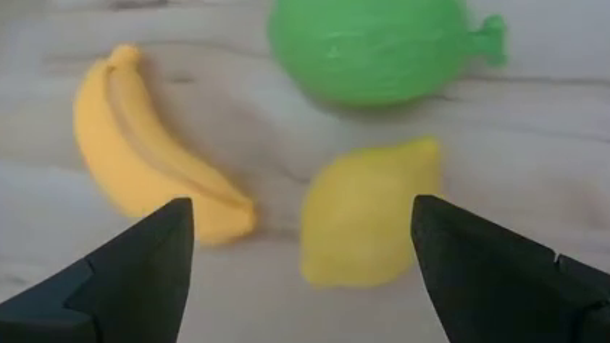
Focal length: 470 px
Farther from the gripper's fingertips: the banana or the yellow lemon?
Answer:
the banana
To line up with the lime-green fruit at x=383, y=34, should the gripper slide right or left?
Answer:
right
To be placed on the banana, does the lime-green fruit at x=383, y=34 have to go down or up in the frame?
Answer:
down
